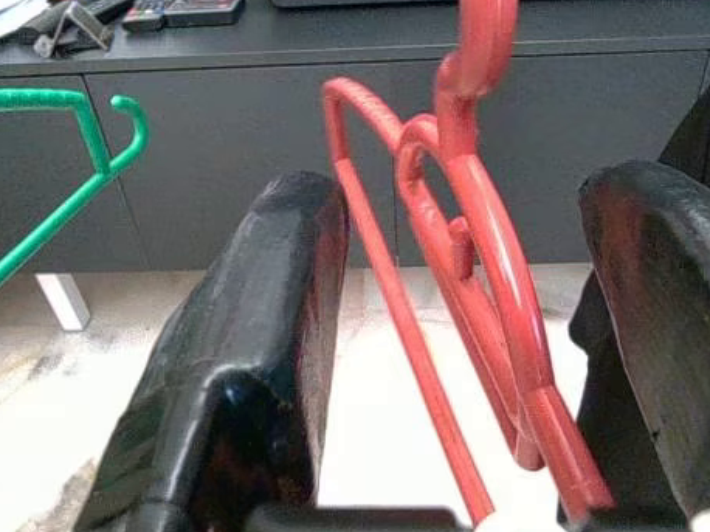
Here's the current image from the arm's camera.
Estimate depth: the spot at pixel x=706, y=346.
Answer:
64 millimetres
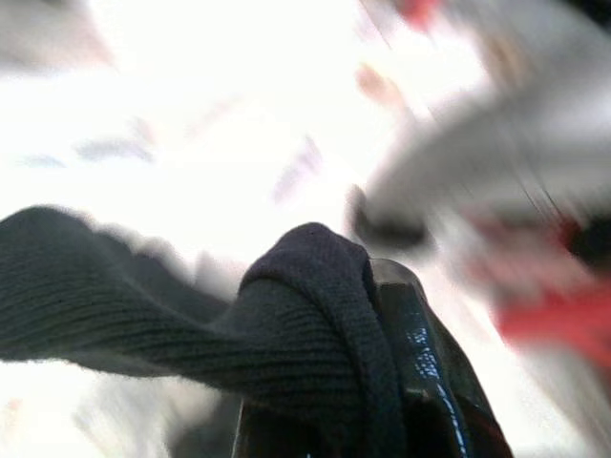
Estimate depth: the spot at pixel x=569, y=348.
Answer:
855 millimetres
